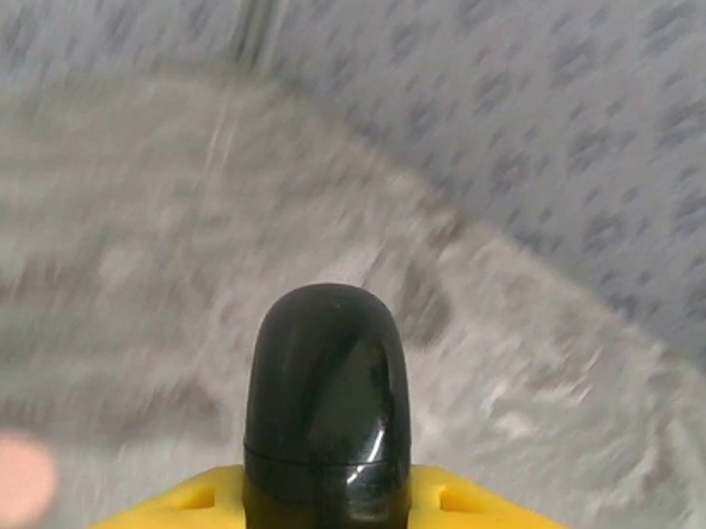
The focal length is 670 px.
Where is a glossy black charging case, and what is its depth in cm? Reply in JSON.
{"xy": [327, 465], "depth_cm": 7.2}
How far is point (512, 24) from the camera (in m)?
0.668
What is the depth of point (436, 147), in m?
0.762
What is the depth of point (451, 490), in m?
0.080
